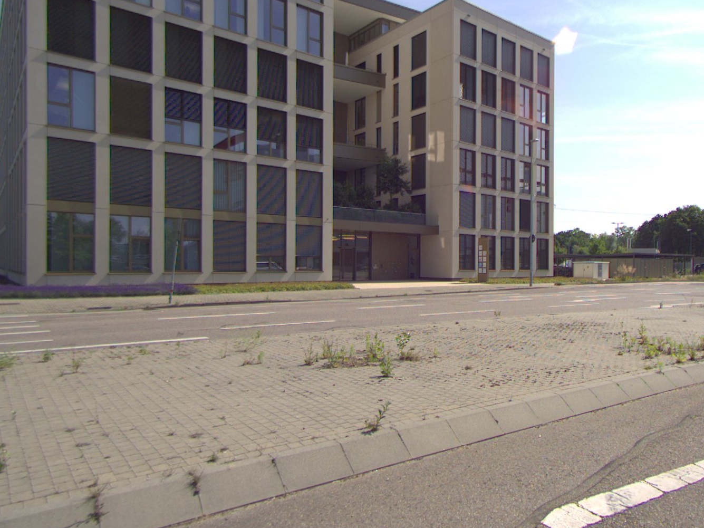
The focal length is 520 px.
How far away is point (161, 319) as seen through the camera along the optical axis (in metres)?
12.7

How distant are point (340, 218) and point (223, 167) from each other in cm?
963

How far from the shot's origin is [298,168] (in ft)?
115

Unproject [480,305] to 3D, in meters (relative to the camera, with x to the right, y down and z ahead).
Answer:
(4.18, 1.28, 16.44)

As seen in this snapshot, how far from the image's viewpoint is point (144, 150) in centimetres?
2985

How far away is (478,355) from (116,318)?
31.5 feet

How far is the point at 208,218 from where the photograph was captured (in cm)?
3165

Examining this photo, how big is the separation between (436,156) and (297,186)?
47.9 ft

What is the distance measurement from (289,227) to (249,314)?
69.1ft

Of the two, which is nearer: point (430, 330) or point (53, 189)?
point (430, 330)

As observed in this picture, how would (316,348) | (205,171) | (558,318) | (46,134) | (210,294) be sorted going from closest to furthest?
(316,348) → (558,318) → (210,294) → (46,134) → (205,171)

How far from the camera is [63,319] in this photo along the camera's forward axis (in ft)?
42.9

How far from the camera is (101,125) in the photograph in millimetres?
28622

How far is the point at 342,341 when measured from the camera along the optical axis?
25.8 feet

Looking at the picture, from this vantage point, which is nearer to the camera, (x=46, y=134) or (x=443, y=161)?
(x=46, y=134)

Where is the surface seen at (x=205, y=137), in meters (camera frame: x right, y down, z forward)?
(-8.44, -7.13, 31.59)

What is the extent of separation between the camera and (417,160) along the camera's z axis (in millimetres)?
46359

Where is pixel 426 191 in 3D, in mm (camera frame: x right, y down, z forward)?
(6644, -6184, 45328)

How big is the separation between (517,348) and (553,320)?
12.2 ft

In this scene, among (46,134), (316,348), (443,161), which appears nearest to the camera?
(316,348)

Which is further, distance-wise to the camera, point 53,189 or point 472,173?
point 472,173

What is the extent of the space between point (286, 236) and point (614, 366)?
29595 millimetres

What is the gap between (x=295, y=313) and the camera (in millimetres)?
14098
